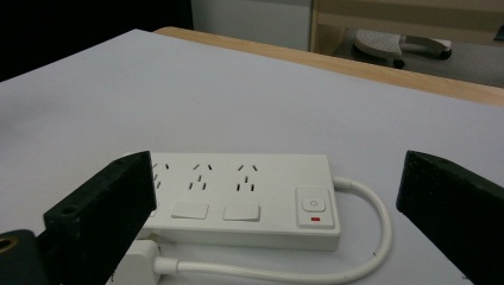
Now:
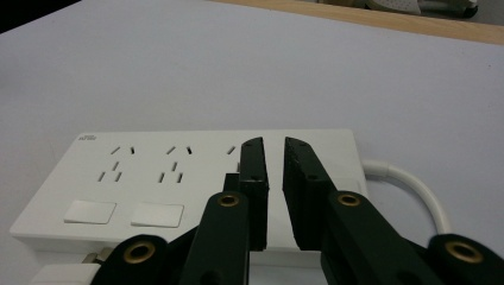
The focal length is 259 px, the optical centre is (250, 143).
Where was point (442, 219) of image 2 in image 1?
[386, 219]
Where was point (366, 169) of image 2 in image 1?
[336, 183]
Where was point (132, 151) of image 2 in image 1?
[167, 167]
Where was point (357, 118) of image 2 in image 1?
[332, 147]
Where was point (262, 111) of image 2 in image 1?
[261, 139]
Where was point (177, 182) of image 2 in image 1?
[202, 189]
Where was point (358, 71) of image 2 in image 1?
[335, 111]
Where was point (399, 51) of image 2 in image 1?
[368, 96]
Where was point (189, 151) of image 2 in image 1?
[210, 168]
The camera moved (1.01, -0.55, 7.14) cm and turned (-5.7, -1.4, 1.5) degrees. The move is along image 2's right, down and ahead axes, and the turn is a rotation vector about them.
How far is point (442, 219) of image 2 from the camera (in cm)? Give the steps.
In image 1: (386, 219)
Lens distortion: small
With the camera's turn undone = (386, 219) rotated by (5.7, 1.4, -1.5) degrees = (393, 189)
Parallax in x = 393 - 442 = -49 px
Pixels from centre = 393 - 250 = 143 px
Depth = (focal length × move right - pixels from centre × move ahead) / parallax = (259 × 1.01 - 143 × 7.14) / (-49) = (261.59 - 1021.02) / (-49) = -759.43 / (-49) = 15.5 cm
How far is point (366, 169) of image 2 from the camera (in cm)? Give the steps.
In image 1: (336, 183)
Lens distortion: small
With the camera's turn undone = (336, 183) rotated by (5.7, 1.4, -1.5) degrees = (343, 155)
Parallax in x = 343 - 366 = -23 px
Pixels from centre = 343 - 250 = 93 px
Depth = (focal length × move right - pixels from centre × move ahead) / parallax = (259 × 1.01 - 93 × 7.14) / (-23) = (261.59 - 664.02) / (-23) = -402.43 / (-23) = 17.5 cm
